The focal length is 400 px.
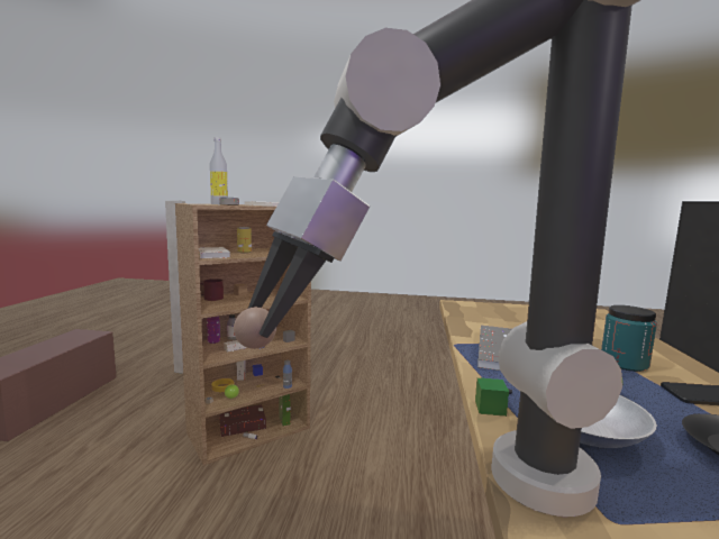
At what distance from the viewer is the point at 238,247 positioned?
1.934m

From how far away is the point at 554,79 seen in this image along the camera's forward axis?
0.393 m

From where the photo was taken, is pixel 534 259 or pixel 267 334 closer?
pixel 267 334

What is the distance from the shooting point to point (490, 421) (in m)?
0.607

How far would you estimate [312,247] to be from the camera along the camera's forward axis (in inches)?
13.94

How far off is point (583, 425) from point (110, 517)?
177.6cm

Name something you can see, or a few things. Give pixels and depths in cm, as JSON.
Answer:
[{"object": "cube", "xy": [491, 396], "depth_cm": 62.2}, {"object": "ball", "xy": [252, 328], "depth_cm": 36.7}, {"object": "jar", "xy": [629, 336], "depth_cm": 79.6}]

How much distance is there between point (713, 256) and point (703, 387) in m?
0.555

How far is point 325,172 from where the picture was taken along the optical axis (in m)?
0.379

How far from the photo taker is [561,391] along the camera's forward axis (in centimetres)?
40.2

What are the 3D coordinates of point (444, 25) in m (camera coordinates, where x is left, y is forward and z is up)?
(-0.078, 0.369, 0.225)

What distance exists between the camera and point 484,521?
153.5cm

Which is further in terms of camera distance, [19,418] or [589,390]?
[19,418]

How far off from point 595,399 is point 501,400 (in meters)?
0.222

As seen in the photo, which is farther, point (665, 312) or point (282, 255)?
point (665, 312)

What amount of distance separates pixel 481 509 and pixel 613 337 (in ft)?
3.709

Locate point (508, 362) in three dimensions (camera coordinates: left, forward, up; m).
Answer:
(-0.174, 0.468, -0.108)

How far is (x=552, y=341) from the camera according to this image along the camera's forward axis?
16.50 inches
